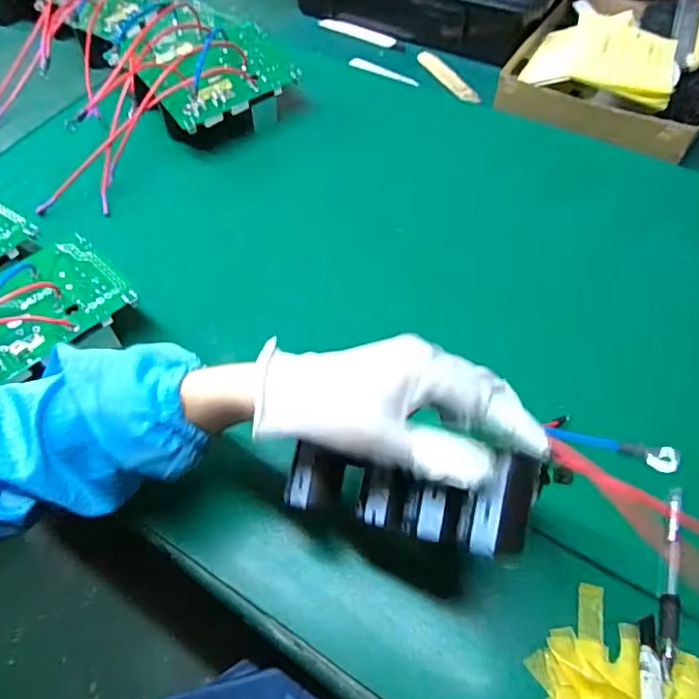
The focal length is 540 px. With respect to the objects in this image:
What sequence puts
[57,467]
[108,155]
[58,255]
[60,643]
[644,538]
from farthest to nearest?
[60,643]
[108,155]
[58,255]
[644,538]
[57,467]

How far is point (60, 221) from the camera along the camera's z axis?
0.61 m

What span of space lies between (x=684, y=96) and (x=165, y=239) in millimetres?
624

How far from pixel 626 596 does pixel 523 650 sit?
82mm

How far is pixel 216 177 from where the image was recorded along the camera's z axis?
65.4 centimetres

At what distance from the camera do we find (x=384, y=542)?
0.40 metres

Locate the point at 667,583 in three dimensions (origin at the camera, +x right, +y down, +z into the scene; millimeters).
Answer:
(216, 160, 361)

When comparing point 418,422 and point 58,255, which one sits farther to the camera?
point 58,255

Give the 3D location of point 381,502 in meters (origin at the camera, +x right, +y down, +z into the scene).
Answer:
(0.019, 0.091, 0.312)

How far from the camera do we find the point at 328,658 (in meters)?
0.34

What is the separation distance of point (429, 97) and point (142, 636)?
1.07 meters

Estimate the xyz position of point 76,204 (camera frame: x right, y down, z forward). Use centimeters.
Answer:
(-30.9, -16.1, 61.9)

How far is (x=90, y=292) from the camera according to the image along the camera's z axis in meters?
0.47

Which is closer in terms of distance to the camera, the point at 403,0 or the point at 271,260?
the point at 271,260

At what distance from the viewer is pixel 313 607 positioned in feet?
1.18

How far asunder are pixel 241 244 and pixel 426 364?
1.354 ft

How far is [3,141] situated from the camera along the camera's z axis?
709 millimetres

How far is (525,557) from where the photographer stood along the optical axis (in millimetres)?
382

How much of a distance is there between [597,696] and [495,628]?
68 millimetres

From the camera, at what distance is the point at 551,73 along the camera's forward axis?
65.7 cm

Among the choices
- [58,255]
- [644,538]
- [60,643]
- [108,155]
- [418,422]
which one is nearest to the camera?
[418,422]

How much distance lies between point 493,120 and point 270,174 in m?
0.27

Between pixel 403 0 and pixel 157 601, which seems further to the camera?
pixel 157 601
